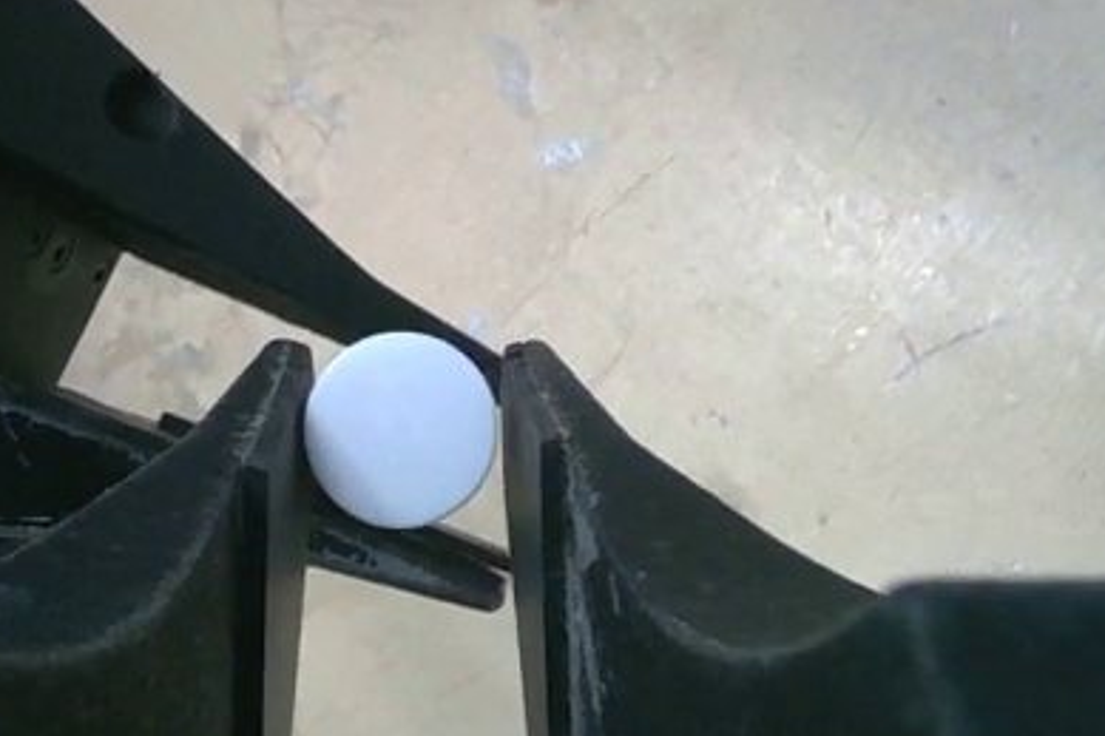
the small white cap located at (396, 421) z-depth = 13 cm
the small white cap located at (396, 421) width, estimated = 2 cm
